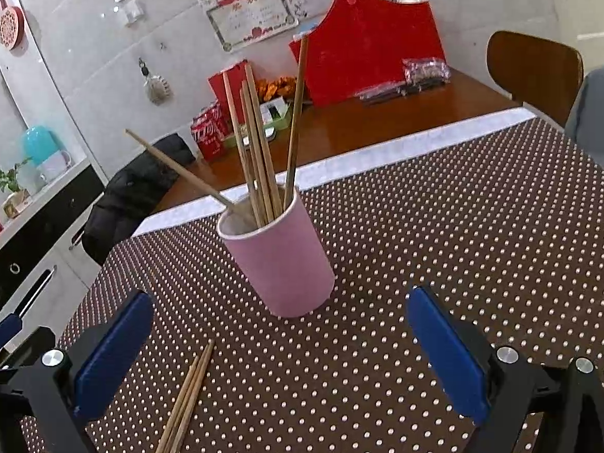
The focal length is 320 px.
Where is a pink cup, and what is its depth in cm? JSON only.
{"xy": [280, 257], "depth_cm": 27.0}
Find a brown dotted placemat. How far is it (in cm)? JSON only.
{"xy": [326, 430], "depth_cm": 19.2}
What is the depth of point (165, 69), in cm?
108.1
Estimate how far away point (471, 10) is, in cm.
78.6
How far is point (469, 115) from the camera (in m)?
0.496
